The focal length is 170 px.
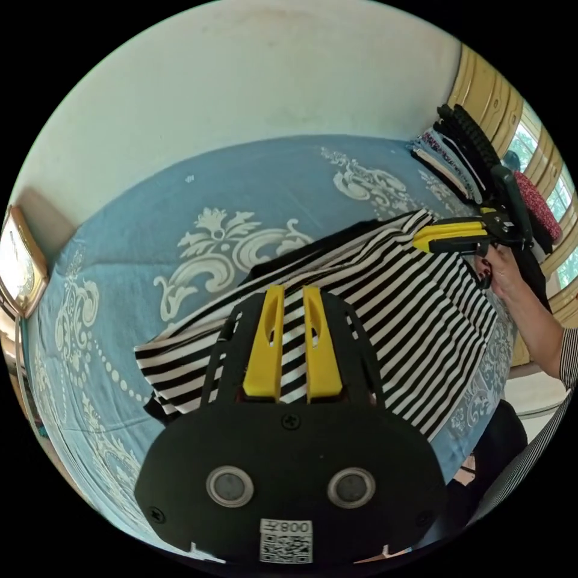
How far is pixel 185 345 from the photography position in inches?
6.68

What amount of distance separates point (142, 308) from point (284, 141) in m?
0.57

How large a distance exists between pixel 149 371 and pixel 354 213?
0.40m

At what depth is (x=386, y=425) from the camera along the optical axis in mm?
43

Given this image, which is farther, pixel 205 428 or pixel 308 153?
pixel 308 153

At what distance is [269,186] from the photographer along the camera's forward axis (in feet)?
0.98

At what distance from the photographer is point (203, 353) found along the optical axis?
17.0cm

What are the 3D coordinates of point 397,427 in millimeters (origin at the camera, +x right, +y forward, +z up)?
(38, 42, -48)

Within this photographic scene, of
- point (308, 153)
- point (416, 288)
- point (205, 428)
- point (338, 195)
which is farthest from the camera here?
point (308, 153)

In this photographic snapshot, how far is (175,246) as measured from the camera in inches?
9.13

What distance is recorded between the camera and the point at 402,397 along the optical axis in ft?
0.56

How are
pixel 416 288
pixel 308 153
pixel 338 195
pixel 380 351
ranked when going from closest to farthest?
pixel 380 351
pixel 416 288
pixel 338 195
pixel 308 153

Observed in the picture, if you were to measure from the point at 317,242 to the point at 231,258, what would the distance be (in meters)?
0.13

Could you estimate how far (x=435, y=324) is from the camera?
0.690 feet

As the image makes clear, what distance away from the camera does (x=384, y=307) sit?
0.706 feet

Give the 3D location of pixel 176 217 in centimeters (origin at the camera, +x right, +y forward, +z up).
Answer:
(-21.2, 25.4, 14.3)

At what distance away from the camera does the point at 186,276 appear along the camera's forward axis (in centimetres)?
21.6

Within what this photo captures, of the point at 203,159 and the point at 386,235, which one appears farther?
the point at 203,159

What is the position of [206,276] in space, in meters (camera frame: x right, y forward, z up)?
(-0.118, 0.219, 0.025)

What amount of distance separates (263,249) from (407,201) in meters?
0.40

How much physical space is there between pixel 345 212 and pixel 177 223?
0.31m

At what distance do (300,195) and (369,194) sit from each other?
17.2 cm

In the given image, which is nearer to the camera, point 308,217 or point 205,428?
point 205,428
